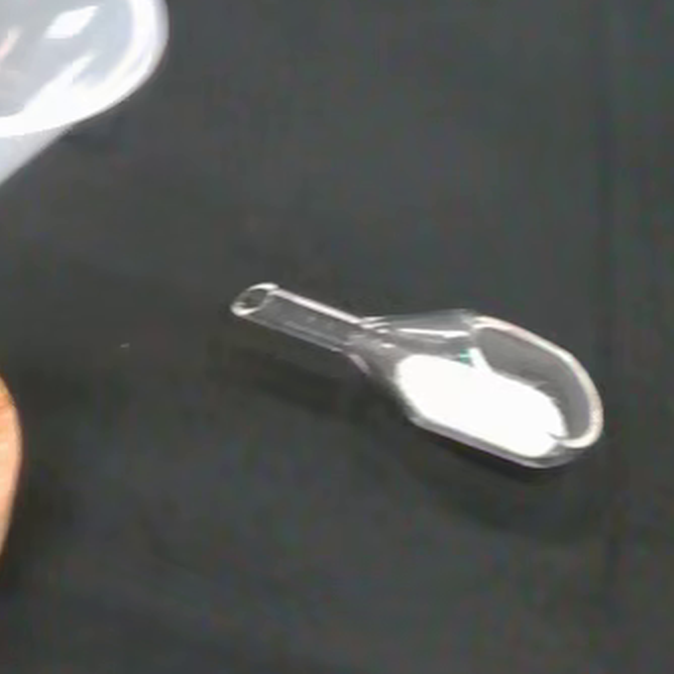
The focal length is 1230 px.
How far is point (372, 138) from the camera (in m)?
0.424
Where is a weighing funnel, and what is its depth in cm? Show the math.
Location: (463, 378)
Edge pixels: (245, 292), (601, 428)
Span in the image = sqrt((601 - 245)**2 + (428 - 292)**2) = 381 px
Physical span ~ 10.7 cm
Depth = focal length * physical span / span in the image = 1230 * 10.7 / 381 = 34.5 cm
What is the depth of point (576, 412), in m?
0.348
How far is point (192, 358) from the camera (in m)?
0.347
